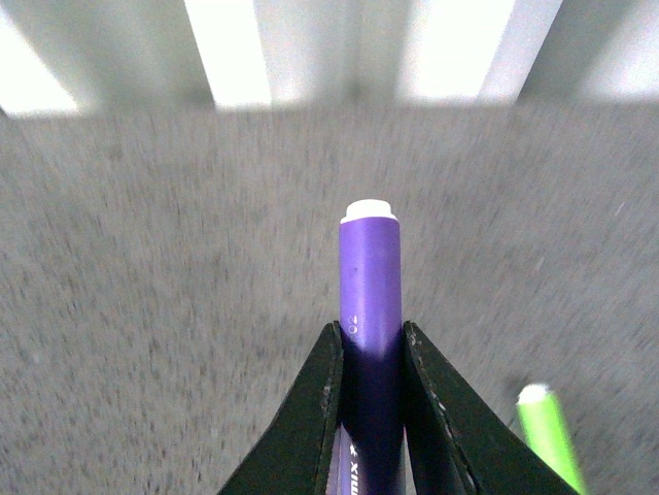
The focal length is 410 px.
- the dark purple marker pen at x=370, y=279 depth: 0.091 m
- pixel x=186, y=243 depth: 0.238 m
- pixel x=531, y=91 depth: 0.310 m
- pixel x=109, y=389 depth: 0.195 m
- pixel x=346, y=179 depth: 0.264 m
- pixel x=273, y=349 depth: 0.205 m
